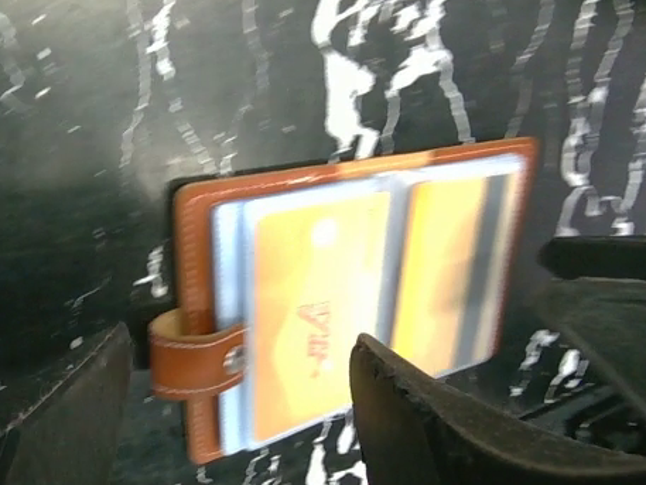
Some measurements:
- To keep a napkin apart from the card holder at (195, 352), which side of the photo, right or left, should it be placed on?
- Right
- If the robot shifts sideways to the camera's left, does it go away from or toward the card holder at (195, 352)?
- Toward
